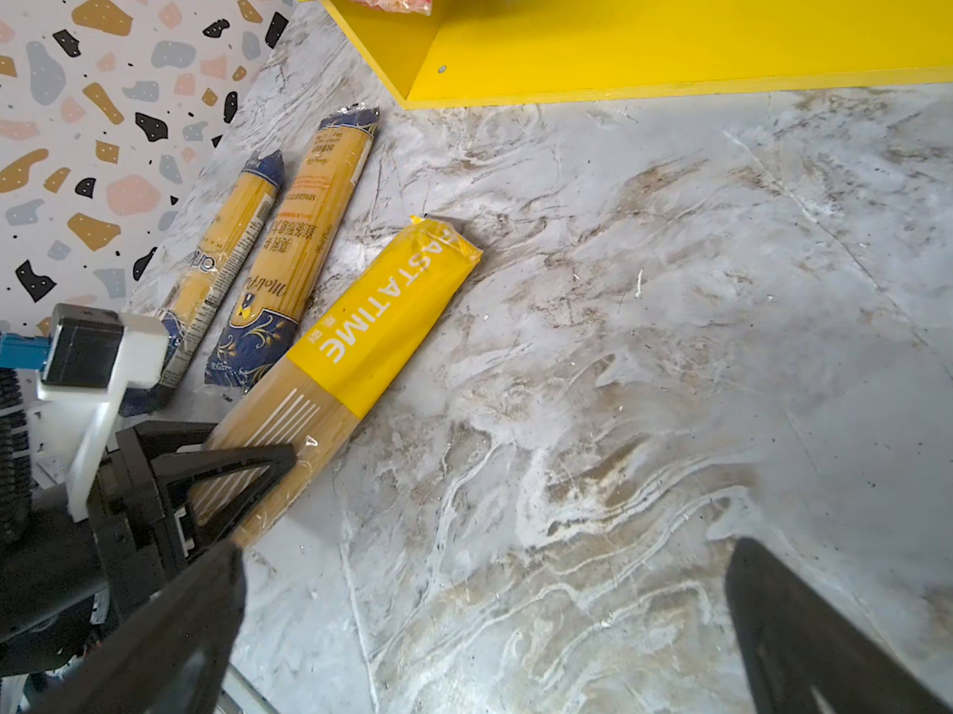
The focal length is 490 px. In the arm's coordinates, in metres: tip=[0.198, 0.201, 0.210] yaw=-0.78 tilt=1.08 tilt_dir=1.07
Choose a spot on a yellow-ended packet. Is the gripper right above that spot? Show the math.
Yellow-ended packet: pixel (305, 406)
Where the gripper would land: (663, 586)
Offset right in the image ≈ -0.197 m
Offset up in the image ≈ 0.099 m
Image right, in the arm's axes = (cos(yaw), sin(yaw)) = (cos(-0.78), sin(-0.78)) = (0.711, -0.703)
Image up, in the arm's axes = (-sin(yaw), cos(yaw)) = (0.703, 0.711)
Move = offset right * image right + offset up * image up = -0.197 * (0.711, -0.703) + 0.099 * (0.703, 0.711) = (-0.070, 0.209) m
New position = tip + move = (0.198, 0.201) + (-0.070, 0.209) = (0.128, 0.410) m
Distance to move = sqrt((-0.070)^2 + 0.209^2) = 0.220 m
Lined up (within 0.02 m)? 0.220 >= 0.02, so no
